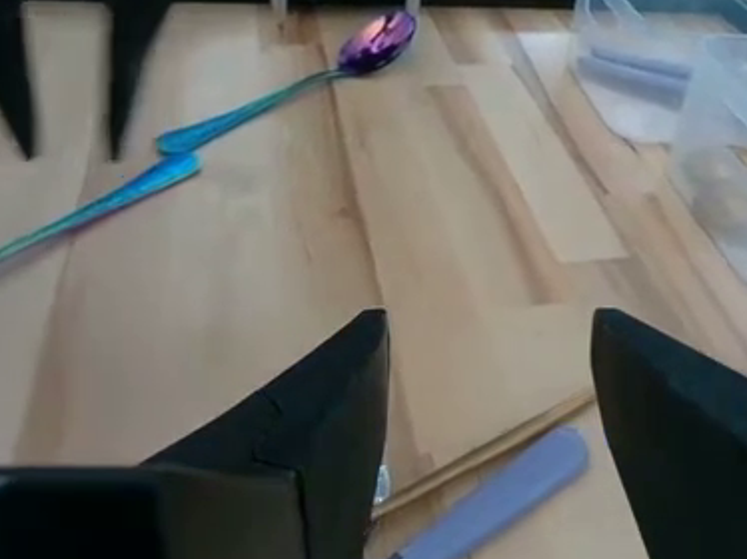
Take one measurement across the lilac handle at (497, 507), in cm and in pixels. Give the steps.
Physical span ~ 1.6 cm
Endpoints: (481, 485), (509, 524)
Span in pixels = sqrt((509 - 481)**2 + (524 - 485)**2) = 48 px
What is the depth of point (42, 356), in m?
0.252
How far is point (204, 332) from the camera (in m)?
0.271
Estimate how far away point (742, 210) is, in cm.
33.2
